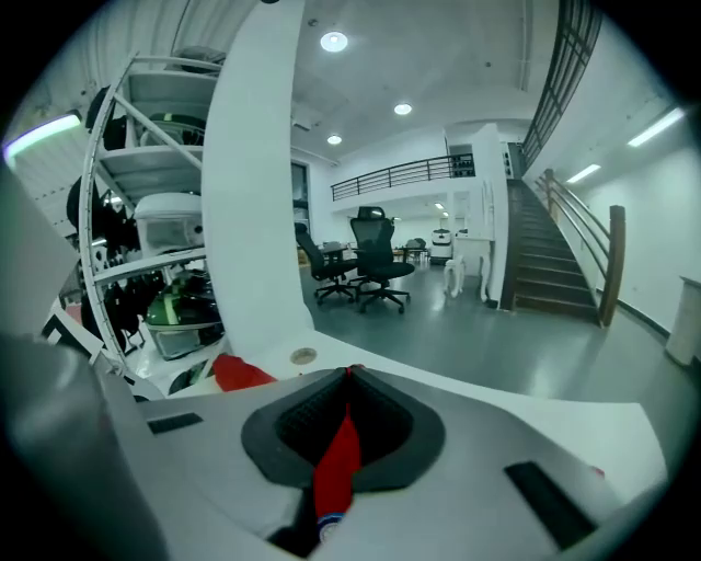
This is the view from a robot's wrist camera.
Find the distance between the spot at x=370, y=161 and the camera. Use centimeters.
About 541.2 cm.
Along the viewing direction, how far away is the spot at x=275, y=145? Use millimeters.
Close to 400 mm.
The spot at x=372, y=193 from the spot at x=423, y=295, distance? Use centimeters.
About 507.0 cm apart.
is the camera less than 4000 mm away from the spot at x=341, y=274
yep
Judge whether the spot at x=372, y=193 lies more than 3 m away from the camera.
yep
